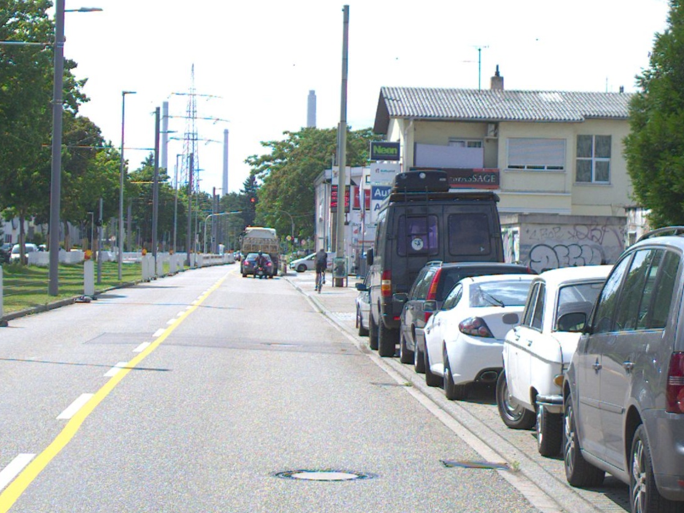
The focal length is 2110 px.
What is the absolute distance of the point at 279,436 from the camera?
57.6 feet

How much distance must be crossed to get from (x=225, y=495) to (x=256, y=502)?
1.43 ft

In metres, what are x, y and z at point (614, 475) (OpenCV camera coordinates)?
(1.76, 1.40, 13.58)

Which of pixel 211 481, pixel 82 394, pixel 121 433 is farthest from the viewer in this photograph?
pixel 82 394

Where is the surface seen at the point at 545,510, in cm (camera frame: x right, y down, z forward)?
(124, 154, 1289)

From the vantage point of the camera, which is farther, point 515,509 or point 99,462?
point 99,462

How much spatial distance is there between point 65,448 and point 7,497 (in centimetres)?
287

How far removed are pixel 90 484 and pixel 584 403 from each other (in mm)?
3334

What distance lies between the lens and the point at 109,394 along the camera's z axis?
21.4 meters

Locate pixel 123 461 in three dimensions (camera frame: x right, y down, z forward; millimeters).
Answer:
(-1582, 1478, 15224)

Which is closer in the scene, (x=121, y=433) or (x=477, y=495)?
(x=477, y=495)

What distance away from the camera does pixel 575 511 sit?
1285 cm

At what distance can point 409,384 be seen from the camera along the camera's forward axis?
25.6 metres

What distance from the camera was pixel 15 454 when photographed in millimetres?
15646

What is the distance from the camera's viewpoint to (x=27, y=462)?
49.6 feet

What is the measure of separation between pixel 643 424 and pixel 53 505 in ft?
12.1

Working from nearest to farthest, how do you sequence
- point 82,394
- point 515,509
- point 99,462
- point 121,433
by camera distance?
1. point 515,509
2. point 99,462
3. point 121,433
4. point 82,394

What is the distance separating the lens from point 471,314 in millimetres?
22243

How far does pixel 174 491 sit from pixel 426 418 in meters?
6.57

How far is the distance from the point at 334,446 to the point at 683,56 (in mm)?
25615

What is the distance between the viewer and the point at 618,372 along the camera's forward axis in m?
12.4

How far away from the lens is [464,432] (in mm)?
18602

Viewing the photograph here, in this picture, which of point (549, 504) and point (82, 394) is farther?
point (82, 394)
